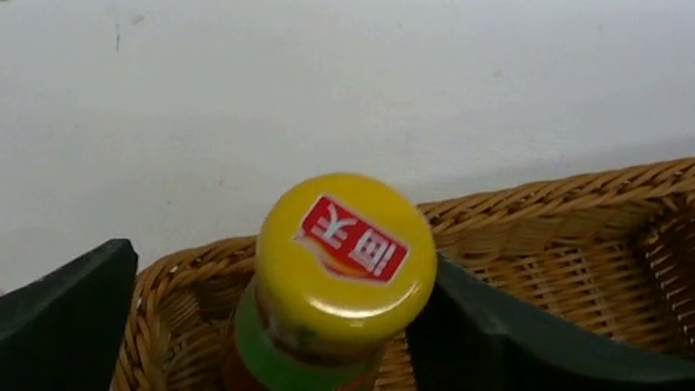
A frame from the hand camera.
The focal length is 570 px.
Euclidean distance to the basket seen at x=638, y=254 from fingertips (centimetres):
25
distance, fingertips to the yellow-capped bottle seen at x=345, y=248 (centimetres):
5
